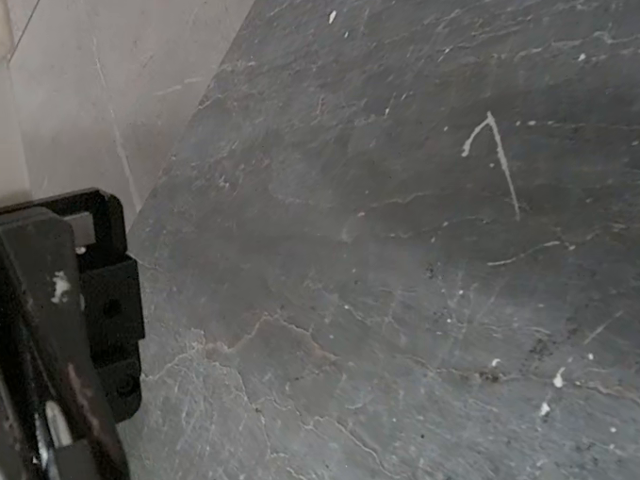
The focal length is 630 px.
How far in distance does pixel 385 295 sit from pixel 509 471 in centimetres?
11.6

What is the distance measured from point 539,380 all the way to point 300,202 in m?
0.213

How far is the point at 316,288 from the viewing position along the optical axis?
16.66 inches

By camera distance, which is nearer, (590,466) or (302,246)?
(590,466)

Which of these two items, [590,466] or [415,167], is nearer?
[590,466]

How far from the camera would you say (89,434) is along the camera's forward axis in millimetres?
111

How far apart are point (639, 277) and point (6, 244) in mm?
252

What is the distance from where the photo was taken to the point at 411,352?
35.6 centimetres

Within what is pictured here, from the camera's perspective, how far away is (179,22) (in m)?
0.708

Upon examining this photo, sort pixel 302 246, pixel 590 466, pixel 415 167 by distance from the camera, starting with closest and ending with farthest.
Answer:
pixel 590 466
pixel 415 167
pixel 302 246

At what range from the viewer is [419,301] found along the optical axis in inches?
14.46

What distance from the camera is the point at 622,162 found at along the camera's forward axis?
32.9cm

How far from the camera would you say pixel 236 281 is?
0.487 metres

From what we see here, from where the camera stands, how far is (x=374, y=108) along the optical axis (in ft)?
1.505

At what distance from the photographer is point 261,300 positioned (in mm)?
457

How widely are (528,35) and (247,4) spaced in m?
0.426

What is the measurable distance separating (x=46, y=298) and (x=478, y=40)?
1.128 feet

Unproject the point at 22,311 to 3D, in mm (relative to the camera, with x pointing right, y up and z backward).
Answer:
(-69, -15, -135)

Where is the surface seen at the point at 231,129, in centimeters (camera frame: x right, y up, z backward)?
(-8.6, 9.4, -58.9)

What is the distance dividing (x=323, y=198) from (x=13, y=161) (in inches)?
12.08

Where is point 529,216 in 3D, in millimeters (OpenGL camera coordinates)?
(92, 9, -347)

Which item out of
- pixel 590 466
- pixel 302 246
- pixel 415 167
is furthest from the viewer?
pixel 302 246
